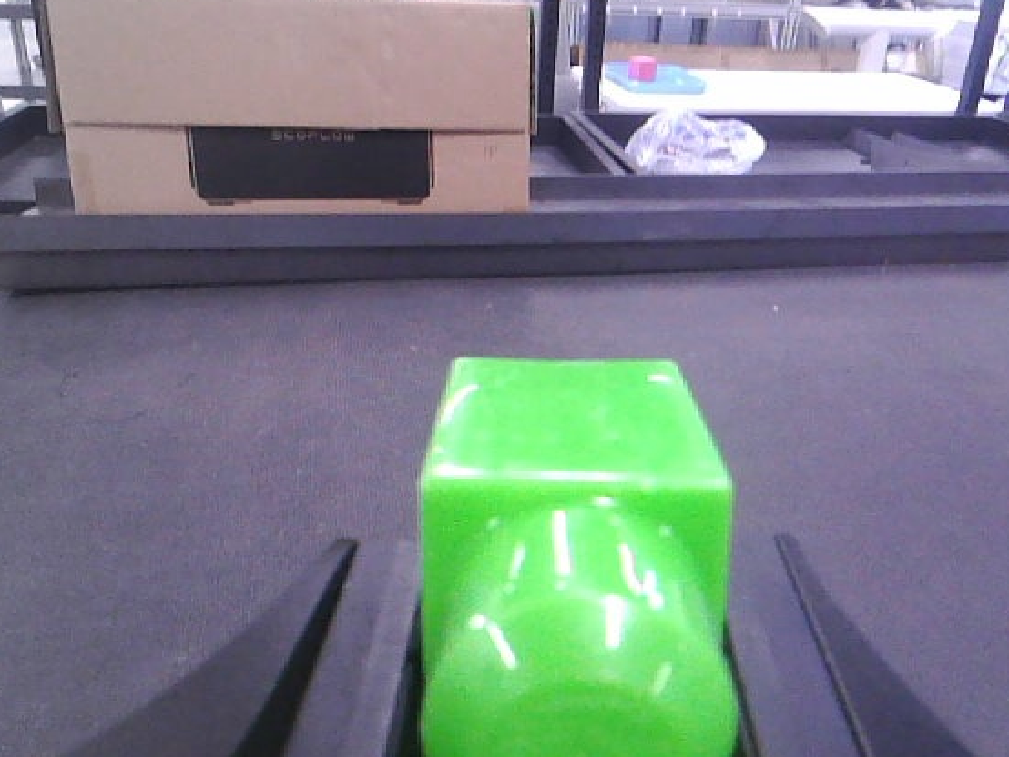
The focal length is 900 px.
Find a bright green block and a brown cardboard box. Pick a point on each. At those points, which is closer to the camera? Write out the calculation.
Bright green block: at (576, 488), depth ≈ 9.4 cm
Brown cardboard box: at (325, 75), depth ≈ 87.5 cm
Compare the depths: 9.4 < 87.5
Closer to the camera: bright green block
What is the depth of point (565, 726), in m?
0.081
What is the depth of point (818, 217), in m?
1.025
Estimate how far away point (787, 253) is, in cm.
104.5
